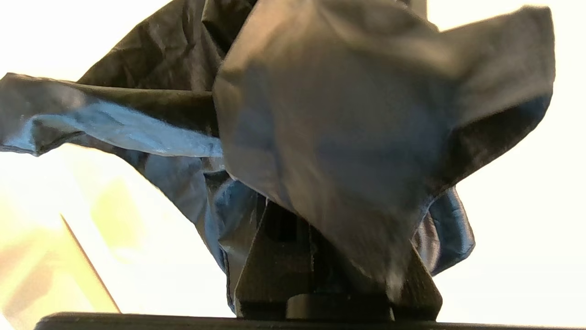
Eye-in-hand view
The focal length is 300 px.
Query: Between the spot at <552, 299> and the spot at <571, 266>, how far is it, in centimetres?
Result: 2.9
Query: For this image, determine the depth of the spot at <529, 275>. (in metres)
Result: 0.193
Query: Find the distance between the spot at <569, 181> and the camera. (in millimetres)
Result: 170
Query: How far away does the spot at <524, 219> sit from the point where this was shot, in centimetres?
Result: 17.1
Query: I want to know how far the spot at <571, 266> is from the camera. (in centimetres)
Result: 20.5
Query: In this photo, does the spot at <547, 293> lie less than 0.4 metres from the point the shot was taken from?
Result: Yes.
